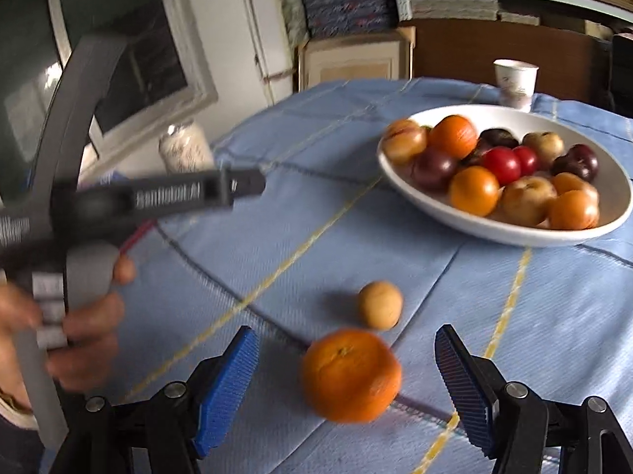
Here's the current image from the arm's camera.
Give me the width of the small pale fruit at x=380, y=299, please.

About 1.0 in

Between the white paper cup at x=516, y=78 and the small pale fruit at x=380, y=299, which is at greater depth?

The white paper cup

